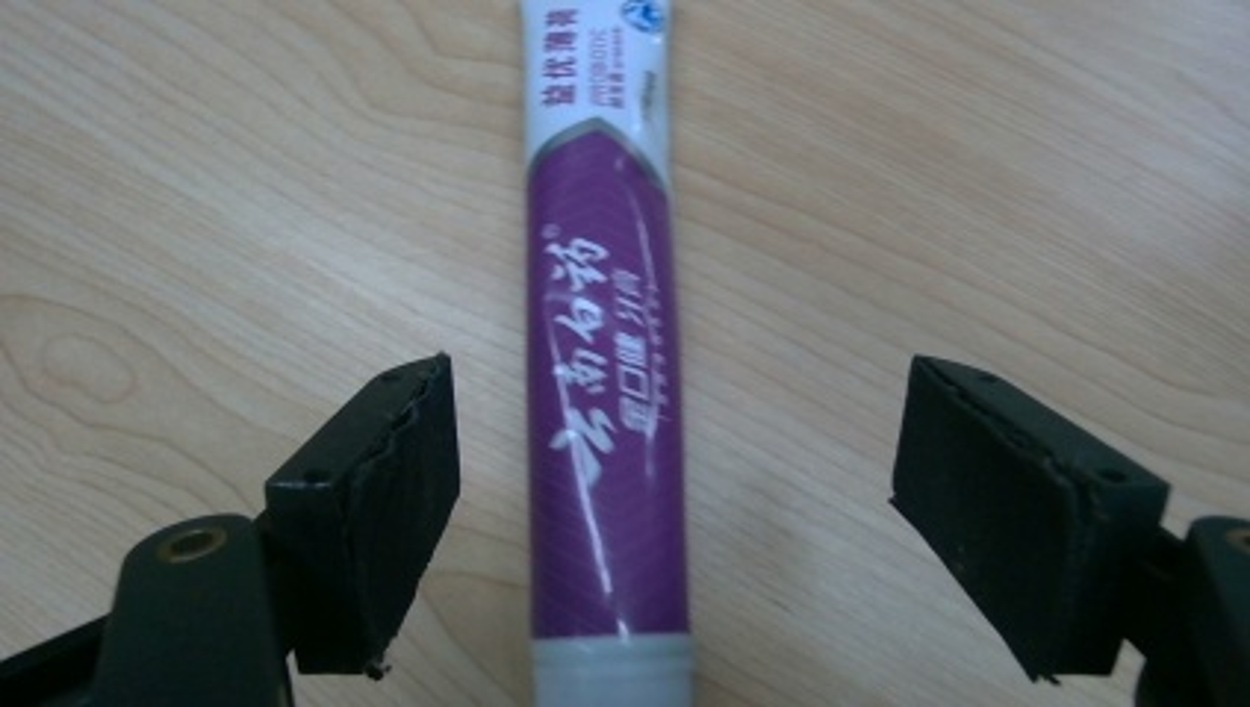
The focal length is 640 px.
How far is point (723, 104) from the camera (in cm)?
18.0
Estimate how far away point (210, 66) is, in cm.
17.9
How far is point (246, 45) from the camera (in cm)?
18.1
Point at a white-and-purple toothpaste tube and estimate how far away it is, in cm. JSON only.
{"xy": [605, 387], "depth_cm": 12.5}
